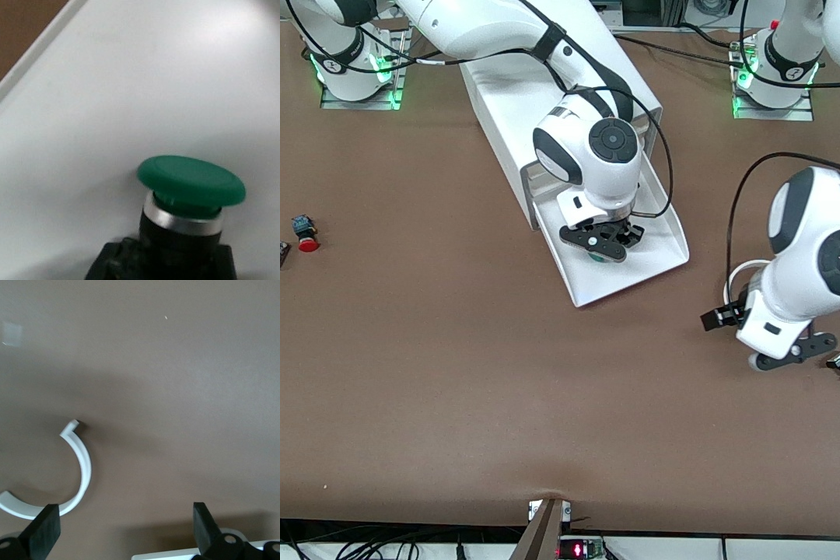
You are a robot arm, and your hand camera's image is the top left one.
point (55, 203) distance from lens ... 19.8 centimeters
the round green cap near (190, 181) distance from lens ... 14.8 centimeters
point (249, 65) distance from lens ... 14.0 centimeters
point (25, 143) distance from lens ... 19.6 centimeters
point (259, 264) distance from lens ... 16.8 centimeters
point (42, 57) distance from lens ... 18.4 centimeters
